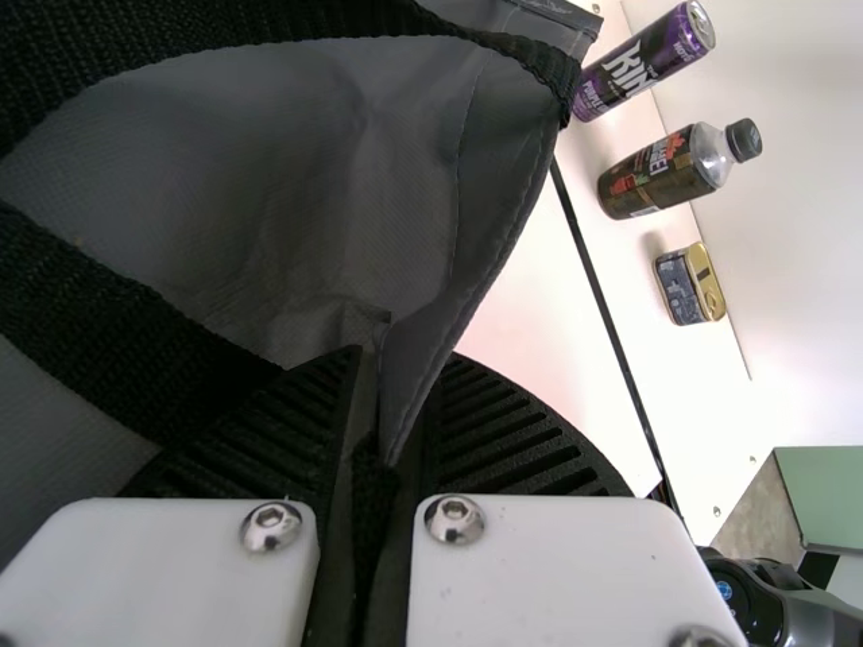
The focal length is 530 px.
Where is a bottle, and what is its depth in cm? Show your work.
Position in the image: (688, 165)
Endpoints: (664, 137), (695, 198)
Size in pixels = sqrt((695 - 664)^2 + (198 - 137)^2) = 68 px
Actual size: about 7.2 cm
Depth = focal length * actual size / size in pixels = 530 * 7.2 / 68 = 56.1 cm
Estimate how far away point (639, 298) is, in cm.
62.7
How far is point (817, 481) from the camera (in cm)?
212.9
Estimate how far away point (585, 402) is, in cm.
52.4
